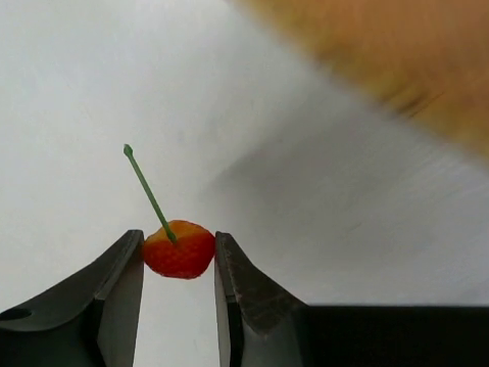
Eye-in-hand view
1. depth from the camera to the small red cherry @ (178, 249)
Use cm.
Depth: 13.6 centimeters.
